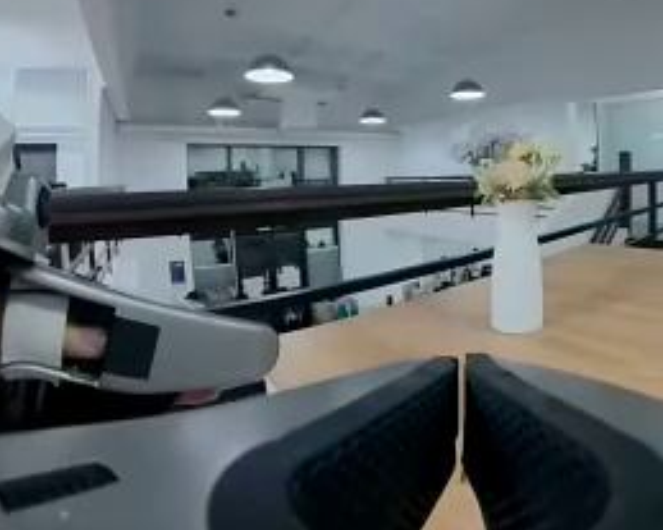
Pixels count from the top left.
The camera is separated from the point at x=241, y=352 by 6 inches.
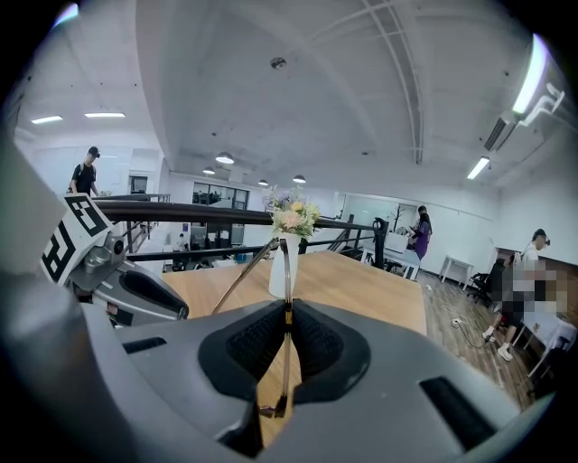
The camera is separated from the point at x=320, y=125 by 116 inches.
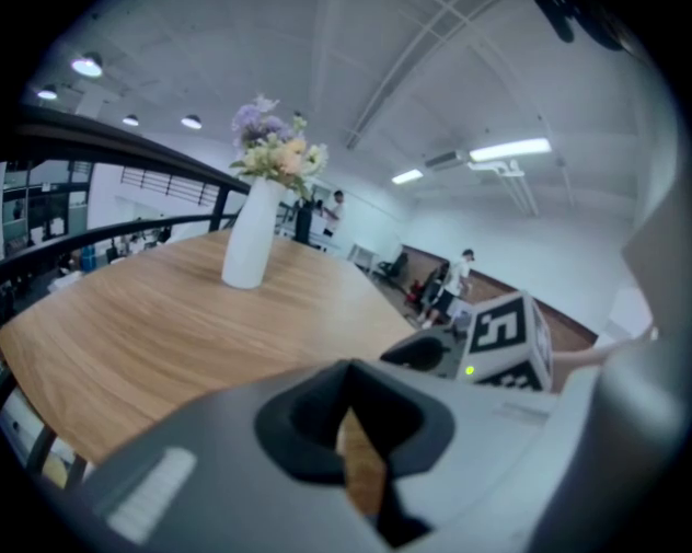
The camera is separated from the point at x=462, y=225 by 135 inches.
